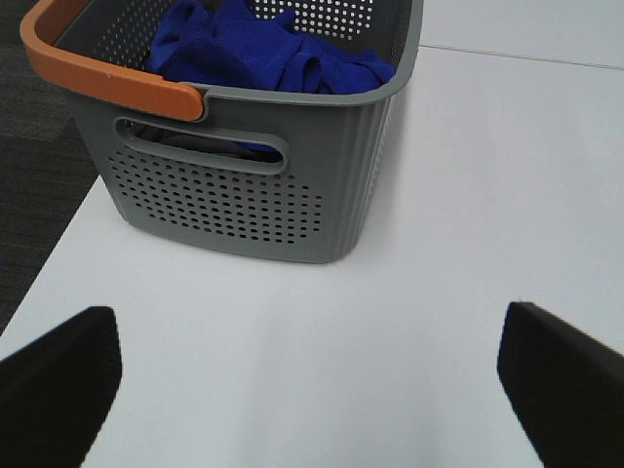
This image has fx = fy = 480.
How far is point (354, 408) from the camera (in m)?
0.354
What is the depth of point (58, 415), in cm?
9.3
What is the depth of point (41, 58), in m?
0.298
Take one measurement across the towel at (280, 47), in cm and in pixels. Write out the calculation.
Actual size ≈ 25.2 cm
Endpoints: (156, 35), (379, 57)
Apparent size = √((379 − 156)² + (57 − 35)²) = 224 px
